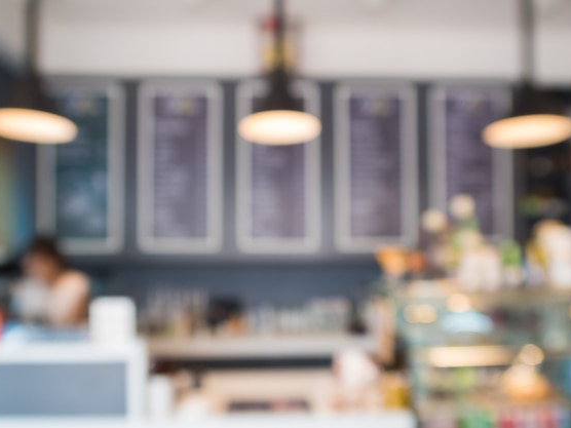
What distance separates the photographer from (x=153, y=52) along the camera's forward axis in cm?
360

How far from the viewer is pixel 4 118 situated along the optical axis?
82.2 inches

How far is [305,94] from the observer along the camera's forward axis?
346cm

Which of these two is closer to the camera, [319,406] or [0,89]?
[319,406]

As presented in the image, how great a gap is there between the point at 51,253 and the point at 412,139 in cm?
258

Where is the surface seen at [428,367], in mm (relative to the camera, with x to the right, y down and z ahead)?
(610, 656, 2005)

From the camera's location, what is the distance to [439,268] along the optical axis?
2.44 meters

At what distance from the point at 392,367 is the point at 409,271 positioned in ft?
2.09

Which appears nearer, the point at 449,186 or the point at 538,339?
the point at 538,339

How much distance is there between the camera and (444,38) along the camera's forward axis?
3.70 meters

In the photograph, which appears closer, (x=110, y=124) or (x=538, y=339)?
(x=538, y=339)

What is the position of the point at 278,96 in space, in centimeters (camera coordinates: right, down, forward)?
(-3, -47, 188)

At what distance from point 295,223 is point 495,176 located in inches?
60.4

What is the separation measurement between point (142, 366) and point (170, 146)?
76.3 inches

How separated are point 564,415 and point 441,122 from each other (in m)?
2.09

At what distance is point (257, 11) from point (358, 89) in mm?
932

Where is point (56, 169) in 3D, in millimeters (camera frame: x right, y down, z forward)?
(-1641, -317, 3359)

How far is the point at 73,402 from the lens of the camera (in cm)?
179

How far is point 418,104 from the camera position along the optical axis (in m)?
3.48

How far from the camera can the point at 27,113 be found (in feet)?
6.56

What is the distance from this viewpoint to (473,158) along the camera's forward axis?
3.50 metres
